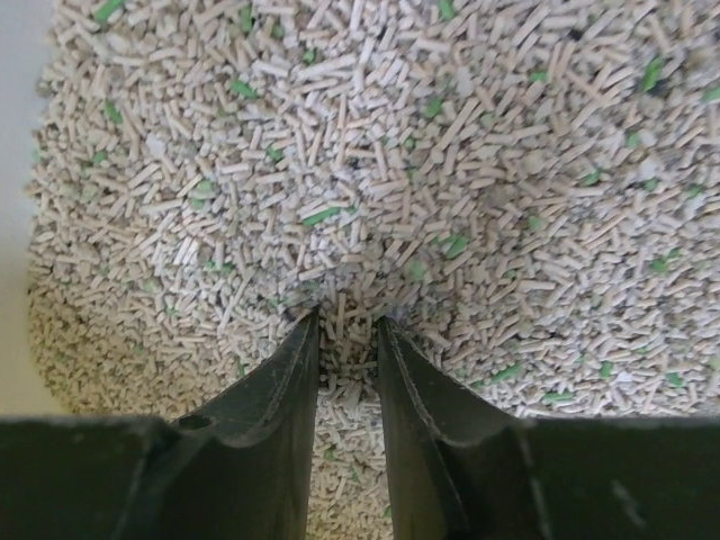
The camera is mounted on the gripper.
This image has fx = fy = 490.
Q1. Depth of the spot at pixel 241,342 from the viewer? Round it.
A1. around 0.15 metres

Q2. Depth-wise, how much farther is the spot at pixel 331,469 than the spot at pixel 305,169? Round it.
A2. around 0.05 metres

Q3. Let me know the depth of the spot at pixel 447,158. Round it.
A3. around 0.11 metres

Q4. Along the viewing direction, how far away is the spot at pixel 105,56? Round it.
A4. around 0.11 metres

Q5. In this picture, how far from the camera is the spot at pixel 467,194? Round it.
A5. around 0.12 metres

